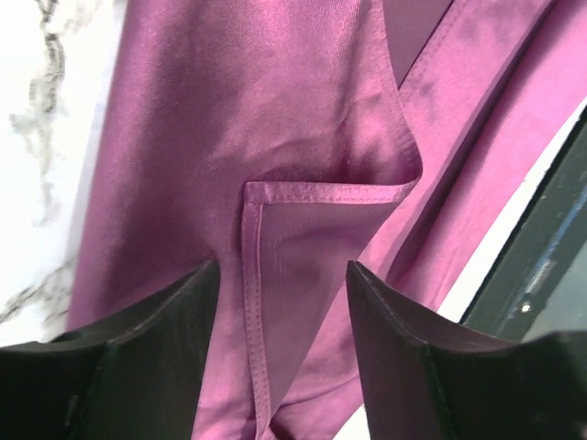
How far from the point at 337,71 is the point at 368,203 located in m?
0.056

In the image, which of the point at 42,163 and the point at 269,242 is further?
the point at 269,242

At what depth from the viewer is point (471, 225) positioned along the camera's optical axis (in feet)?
0.679

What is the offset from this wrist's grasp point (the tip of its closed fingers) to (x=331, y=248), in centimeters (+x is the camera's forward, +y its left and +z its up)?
(2.0, -2.3, 0.7)

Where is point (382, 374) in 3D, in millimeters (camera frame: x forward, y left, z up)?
(87, -21, -36)

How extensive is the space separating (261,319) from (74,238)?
8.1 centimetres

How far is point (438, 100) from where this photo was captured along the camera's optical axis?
0.591 feet

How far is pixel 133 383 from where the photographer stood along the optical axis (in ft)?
0.235

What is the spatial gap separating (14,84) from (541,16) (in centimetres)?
24.4

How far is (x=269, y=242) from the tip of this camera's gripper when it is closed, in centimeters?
1.2

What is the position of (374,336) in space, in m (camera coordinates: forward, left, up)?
(0.096, -0.021, -0.030)

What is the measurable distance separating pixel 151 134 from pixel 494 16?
6.89 inches

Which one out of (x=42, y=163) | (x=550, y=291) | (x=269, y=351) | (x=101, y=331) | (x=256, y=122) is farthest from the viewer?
(x=550, y=291)

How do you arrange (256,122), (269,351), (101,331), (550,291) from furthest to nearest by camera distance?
(550,291), (269,351), (256,122), (101,331)

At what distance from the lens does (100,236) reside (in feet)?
0.389

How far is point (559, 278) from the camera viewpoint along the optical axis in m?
0.357

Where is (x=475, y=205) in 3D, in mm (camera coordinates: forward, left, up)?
(201, -101, 10)

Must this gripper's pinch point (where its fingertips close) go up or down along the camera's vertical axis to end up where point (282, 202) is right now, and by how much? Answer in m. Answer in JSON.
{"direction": "up", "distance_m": 0.028}

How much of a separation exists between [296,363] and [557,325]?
1.255ft

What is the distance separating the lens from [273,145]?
14.3cm

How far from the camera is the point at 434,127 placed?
0.186m

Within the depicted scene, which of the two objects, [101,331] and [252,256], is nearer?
[101,331]

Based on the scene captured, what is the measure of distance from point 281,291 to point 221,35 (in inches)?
4.12

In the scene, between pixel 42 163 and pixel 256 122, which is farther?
pixel 256 122

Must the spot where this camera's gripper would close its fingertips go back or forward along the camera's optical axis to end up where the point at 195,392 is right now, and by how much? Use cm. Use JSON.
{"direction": "back", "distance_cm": 3.6}

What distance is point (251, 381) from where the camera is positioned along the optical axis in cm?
17.9

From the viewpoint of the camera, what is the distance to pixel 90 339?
0.070 m
